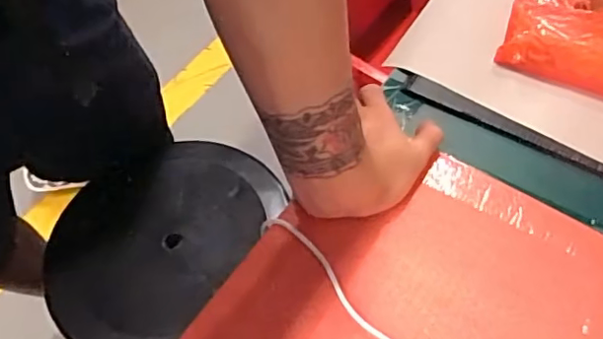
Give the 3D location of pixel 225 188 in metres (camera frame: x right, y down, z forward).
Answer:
(-0.101, 0.026, 0.813)

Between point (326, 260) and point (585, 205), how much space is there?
8.33 inches

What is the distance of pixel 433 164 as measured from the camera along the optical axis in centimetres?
45.0

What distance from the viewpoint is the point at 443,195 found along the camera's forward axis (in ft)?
1.435

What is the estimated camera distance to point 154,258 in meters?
0.783

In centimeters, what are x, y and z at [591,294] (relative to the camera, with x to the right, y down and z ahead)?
(20.5, 8.9, 38.2)

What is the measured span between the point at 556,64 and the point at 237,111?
0.982m

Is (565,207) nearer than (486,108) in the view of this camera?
Yes

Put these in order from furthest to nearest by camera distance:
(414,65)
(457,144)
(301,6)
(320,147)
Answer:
(414,65) > (457,144) > (320,147) > (301,6)

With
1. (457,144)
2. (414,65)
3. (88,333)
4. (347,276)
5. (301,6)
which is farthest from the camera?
(88,333)

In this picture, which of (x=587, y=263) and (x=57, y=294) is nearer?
(x=587, y=263)

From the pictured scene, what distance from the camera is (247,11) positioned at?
293 mm

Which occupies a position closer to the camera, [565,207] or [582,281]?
[582,281]

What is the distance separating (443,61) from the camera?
1.659ft

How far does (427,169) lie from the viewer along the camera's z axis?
0.447 m

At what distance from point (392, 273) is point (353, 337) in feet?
0.173

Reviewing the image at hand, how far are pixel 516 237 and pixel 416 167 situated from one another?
93 millimetres

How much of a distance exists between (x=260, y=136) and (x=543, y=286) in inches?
39.13

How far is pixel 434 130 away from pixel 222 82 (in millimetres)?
1033

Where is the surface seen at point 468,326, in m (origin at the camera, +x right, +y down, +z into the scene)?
(0.114, 0.108, 0.382)

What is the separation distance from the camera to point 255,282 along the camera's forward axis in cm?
42.2

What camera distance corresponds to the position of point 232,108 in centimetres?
139.9

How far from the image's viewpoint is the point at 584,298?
0.381 metres
